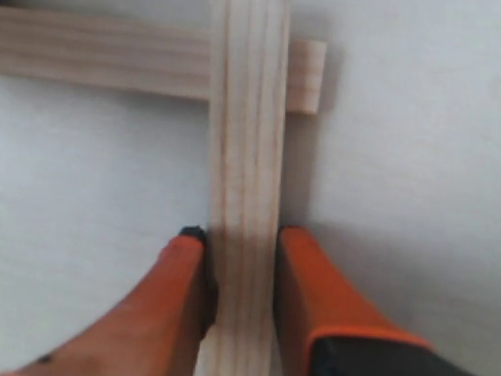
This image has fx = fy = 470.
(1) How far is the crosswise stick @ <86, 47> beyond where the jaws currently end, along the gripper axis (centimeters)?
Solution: 0.7 centimetres
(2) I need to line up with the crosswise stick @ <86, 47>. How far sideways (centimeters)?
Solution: Left 3.6 centimetres
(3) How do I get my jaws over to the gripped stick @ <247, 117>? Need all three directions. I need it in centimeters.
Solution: Right 0.1 centimetres / up 4.0 centimetres / back 0.5 centimetres
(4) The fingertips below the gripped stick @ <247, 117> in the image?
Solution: Yes
